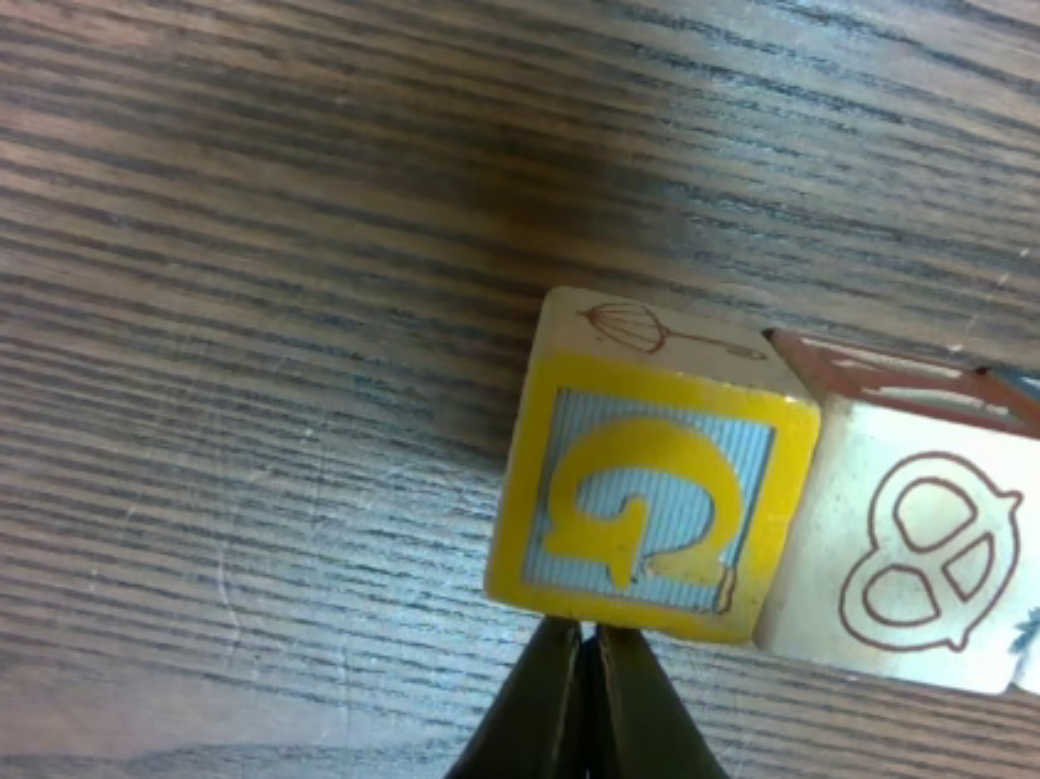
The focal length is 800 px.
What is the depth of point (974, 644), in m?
0.086
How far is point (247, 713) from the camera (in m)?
0.125
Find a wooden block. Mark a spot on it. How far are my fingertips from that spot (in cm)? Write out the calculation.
Where the fingertips would meet: pixel (582, 655), depth ≈ 9.5 cm
Wooden block: pixel (666, 427), depth ≈ 8.0 cm
Ahead = object depth − fingertip depth = 8.0 − 9.5 = -1.5 cm
Right of the fingertips ≈ 0.8 cm
Down from the fingertips ≈ -2.8 cm
Total distance = √(ahead² + right² + down²) = √((-1.5)² + 0.8² + (-2.8)²) = 3.3 cm
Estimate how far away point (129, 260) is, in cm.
10.5
